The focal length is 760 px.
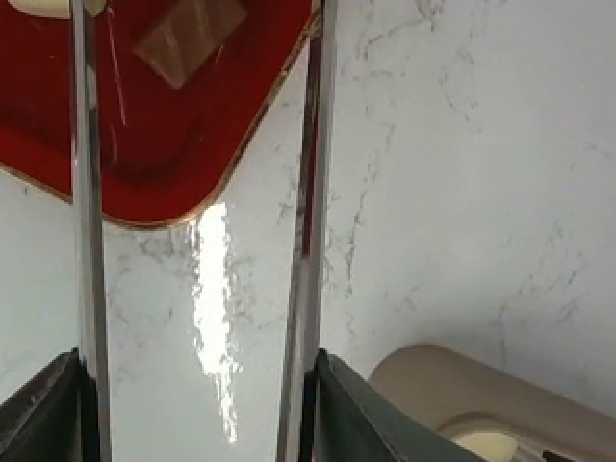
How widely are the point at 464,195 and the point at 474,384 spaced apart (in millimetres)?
68

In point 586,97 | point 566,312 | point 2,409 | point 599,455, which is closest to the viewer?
point 2,409

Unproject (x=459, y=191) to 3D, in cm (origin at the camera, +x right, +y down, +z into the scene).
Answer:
(5.4, -1.4, 28.4)

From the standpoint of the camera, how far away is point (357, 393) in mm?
122

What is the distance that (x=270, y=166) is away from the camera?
267 mm

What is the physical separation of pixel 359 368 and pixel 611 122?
128 mm

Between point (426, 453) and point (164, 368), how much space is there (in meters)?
0.197

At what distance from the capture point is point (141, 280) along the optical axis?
268mm

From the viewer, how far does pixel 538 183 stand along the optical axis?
0.947 ft

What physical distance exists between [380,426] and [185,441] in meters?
0.201

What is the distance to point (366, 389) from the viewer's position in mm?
126

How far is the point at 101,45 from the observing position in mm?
242

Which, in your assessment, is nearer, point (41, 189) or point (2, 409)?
point (2, 409)

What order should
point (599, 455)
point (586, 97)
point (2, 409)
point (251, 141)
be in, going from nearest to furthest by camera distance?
point (2, 409)
point (251, 141)
point (599, 455)
point (586, 97)

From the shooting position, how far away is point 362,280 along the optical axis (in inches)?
11.24

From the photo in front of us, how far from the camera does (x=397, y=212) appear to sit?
0.281m

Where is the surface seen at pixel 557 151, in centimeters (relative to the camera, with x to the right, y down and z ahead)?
(8.9, -2.8, 28.6)

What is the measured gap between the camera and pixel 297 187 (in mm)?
270

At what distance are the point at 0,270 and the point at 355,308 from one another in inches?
5.17

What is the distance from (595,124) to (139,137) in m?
0.163

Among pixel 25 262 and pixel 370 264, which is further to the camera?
pixel 370 264

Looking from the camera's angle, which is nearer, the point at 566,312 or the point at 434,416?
the point at 434,416

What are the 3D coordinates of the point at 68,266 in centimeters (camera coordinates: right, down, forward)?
(-8.6, 1.3, 26.1)
